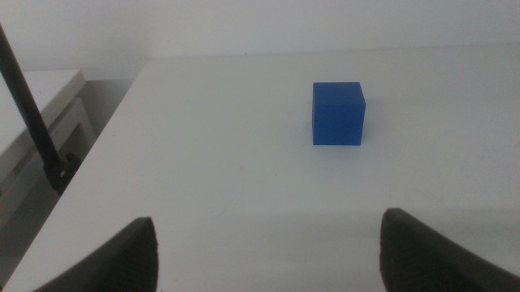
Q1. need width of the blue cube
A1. The true width of the blue cube is 1.9 in.

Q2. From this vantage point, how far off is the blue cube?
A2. Measured from the camera, the blue cube is 14.0 in away.

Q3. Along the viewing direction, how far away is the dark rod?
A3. The camera's distance to the dark rod comes out to 15.5 in.

